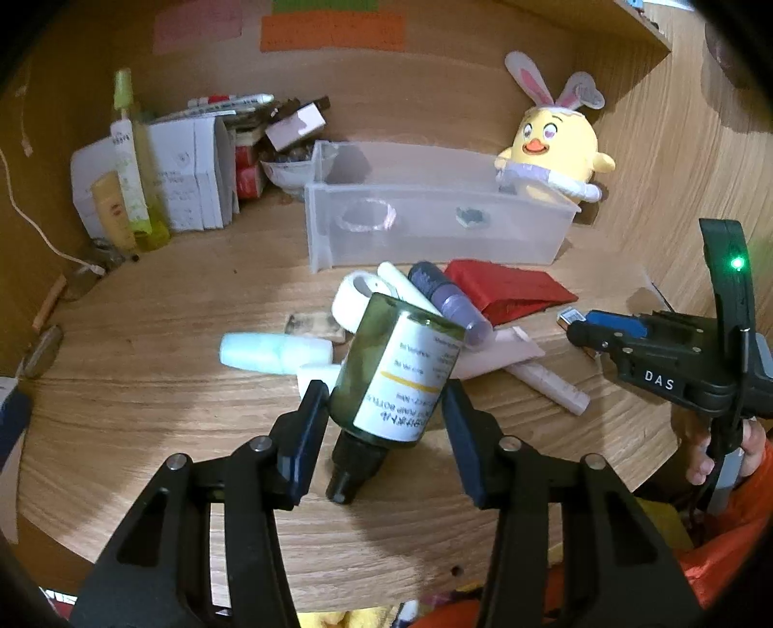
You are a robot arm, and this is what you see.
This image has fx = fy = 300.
Input: Estimate the green bottle at pixel <404, 351>'s real width, not how big it looks in the image. Report lengths in cm. Roughly is fine. Tell me briefly.
Output: Best guess: 3 cm.
Input: Say which is more distant from the camera: the pale mint tube at pixel <278, 354> or the green bottle at pixel <404, 351>. Tell me briefly.
Output: It's the pale mint tube.
Input: Checking: how far is the white tape roll at pixel <355, 291> from my camera right now (cm)? Roughly is fine. Tell me briefly.
Output: Looks like 18 cm.
